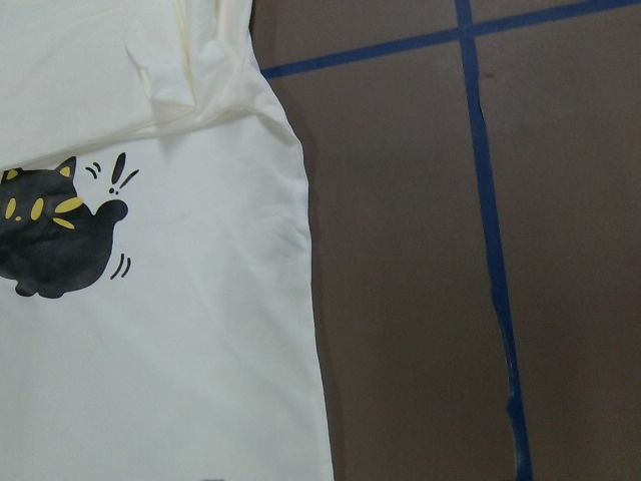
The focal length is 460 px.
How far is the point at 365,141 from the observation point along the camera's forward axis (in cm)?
33.3

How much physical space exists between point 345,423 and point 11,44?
470 millimetres

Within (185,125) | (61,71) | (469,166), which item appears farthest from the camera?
(61,71)

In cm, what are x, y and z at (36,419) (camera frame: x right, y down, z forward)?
(-22.1, 14.0, 35.7)

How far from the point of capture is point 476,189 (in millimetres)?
306

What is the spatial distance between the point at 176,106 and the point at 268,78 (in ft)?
0.269

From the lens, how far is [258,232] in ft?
1.115

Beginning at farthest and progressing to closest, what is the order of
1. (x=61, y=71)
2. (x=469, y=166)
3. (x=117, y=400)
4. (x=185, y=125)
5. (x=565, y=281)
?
(x=61, y=71), (x=185, y=125), (x=117, y=400), (x=469, y=166), (x=565, y=281)

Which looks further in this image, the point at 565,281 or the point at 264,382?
the point at 264,382

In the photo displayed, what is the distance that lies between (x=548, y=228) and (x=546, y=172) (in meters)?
0.037

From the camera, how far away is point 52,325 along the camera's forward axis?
37.1 centimetres

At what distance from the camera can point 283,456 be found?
30.2 centimetres

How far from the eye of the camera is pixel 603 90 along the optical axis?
0.975ft

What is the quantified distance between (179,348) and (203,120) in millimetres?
179

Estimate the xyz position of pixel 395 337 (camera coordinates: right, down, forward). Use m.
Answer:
(0.048, 0.064, 0.301)

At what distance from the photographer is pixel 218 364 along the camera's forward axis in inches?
12.87

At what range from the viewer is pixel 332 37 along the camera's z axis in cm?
35.8

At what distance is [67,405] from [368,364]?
0.234 meters

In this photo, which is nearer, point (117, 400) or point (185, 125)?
point (117, 400)

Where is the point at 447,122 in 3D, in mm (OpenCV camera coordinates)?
(87, -80, 320)

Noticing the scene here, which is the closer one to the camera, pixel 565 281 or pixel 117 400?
pixel 565 281

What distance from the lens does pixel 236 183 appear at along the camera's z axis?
0.353m

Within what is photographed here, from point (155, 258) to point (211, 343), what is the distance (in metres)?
0.083
